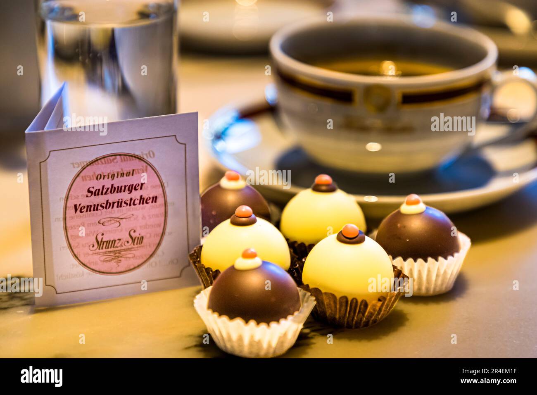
**gripper aperture needed for the folded paper card @ (x=111, y=203)? No need to be exact.**
Roughly 6 centimeters.

**Please tell me the depth of the brown paper cupcake liner @ (x=354, y=307) as seen from the camera. No need to be exact.**
It's about 38 centimeters away.

**Quick question, how long is the white chocolate praline @ (x=348, y=268)? No need to be exact.**
Roughly 3 centimeters at its longest.

**What length does the dark chocolate praline @ (x=254, y=294) have? No need to be exact.**
Roughly 3 centimeters.

